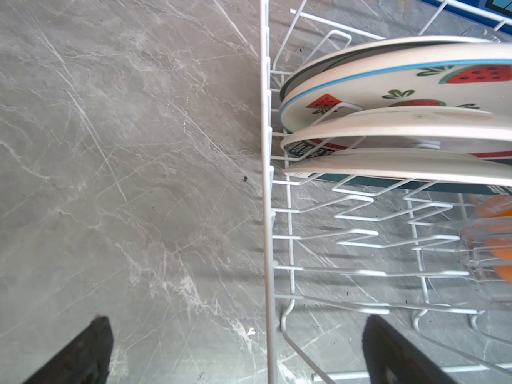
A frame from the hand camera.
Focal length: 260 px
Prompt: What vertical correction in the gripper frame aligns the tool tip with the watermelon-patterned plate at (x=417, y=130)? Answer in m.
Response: Up: 0.048 m

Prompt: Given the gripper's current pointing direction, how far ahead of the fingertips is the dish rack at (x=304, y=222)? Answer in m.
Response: 0.166 m

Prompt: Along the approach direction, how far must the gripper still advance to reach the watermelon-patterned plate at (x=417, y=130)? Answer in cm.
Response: 7.7 cm

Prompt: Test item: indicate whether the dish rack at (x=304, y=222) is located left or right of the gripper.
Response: Right

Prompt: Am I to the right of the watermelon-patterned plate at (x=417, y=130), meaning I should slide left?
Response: Nope

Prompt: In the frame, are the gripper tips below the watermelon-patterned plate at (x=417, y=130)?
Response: Yep

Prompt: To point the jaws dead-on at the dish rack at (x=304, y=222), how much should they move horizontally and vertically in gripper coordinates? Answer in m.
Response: Right: 0.071 m and down: 0.070 m

